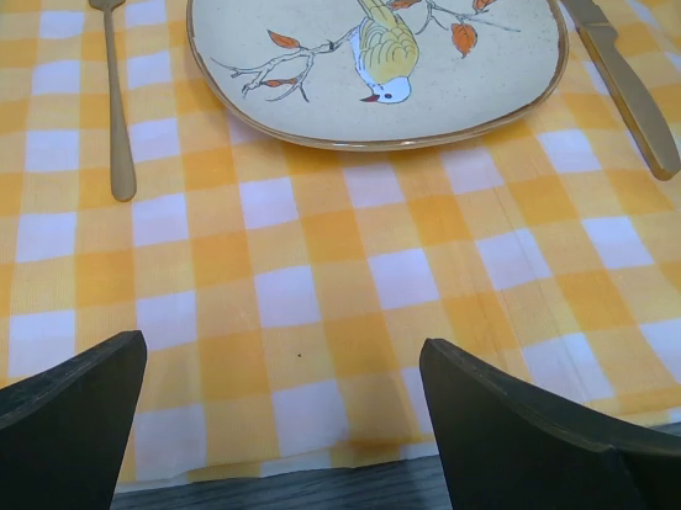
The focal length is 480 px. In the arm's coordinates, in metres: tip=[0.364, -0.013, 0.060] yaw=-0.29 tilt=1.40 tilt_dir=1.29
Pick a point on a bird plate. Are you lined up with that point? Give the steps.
Bird plate: pixel (385, 72)
Where the gripper would land if lowered vertically: (282, 389)
Offset right in the image ≈ 0.053 m
Offset up in the image ≈ 0.173 m
Image right, in the arm's axes = (cos(yaw), sin(yaw)) = (cos(-0.29), sin(-0.29)) = (0.958, -0.286)
Image up, in the arm's axes = (-sin(yaw), cos(yaw)) = (0.286, 0.958)
Move = offset right * image right + offset up * image up = 0.053 * (0.958, -0.286) + 0.173 * (0.286, 0.958) = (0.100, 0.151) m
Target = tip + move = (0.364, -0.013) + (0.100, 0.151) = (0.464, 0.138) m
Length of the move = sqrt(0.100^2 + 0.151^2) = 0.181 m
Lined up (within 0.02 m)? 0.181 >= 0.02, so no
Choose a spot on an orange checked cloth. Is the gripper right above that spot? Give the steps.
Orange checked cloth: pixel (299, 293)
Where the gripper would land if lowered vertically: (282, 389)
Offset right in the image ≈ 0.006 m
Offset up in the image ≈ 0.043 m
Image right, in the arm's axes = (cos(yaw), sin(yaw)) = (cos(-0.29), sin(-0.29)) = (0.958, -0.286)
Image up, in the arm's axes = (-sin(yaw), cos(yaw)) = (0.286, 0.958)
Move = offset right * image right + offset up * image up = 0.006 * (0.958, -0.286) + 0.043 * (0.286, 0.958) = (0.018, 0.039) m
Target = tip + move = (0.364, -0.013) + (0.018, 0.039) = (0.382, 0.026) m
Length of the move = sqrt(0.018^2 + 0.039^2) = 0.043 m
Lined up (within 0.02 m)? 0.043 >= 0.02, so no
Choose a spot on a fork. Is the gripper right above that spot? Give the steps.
Fork: pixel (114, 96)
Where the gripper would land if lowered vertically: (282, 389)
Offset right in the image ≈ -0.094 m
Offset up in the image ≈ 0.162 m
Image right, in the arm's axes = (cos(yaw), sin(yaw)) = (cos(-0.29), sin(-0.29)) = (0.958, -0.286)
Image up, in the arm's axes = (-sin(yaw), cos(yaw)) = (0.286, 0.958)
Move = offset right * image right + offset up * image up = -0.094 * (0.958, -0.286) + 0.162 * (0.286, 0.958) = (-0.044, 0.182) m
Target = tip + move = (0.364, -0.013) + (-0.044, 0.182) = (0.320, 0.169) m
Length of the move = sqrt((-0.044)^2 + 0.182^2) = 0.187 m
Lined up (within 0.02 m)? 0.187 >= 0.02, so no
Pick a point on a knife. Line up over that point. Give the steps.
Knife: pixel (632, 84)
Where the gripper would land if lowered vertically: (282, 389)
Offset right in the image ≈ 0.188 m
Offset up in the image ≈ 0.171 m
Image right, in the arm's axes = (cos(yaw), sin(yaw)) = (cos(-0.29), sin(-0.29)) = (0.958, -0.286)
Image up, in the arm's axes = (-sin(yaw), cos(yaw)) = (0.286, 0.958)
Move = offset right * image right + offset up * image up = 0.188 * (0.958, -0.286) + 0.171 * (0.286, 0.958) = (0.229, 0.110) m
Target = tip + move = (0.364, -0.013) + (0.229, 0.110) = (0.593, 0.097) m
Length of the move = sqrt(0.229^2 + 0.110^2) = 0.254 m
Lined up before moving (within 0.02 m)? 0.254 >= 0.02, so no
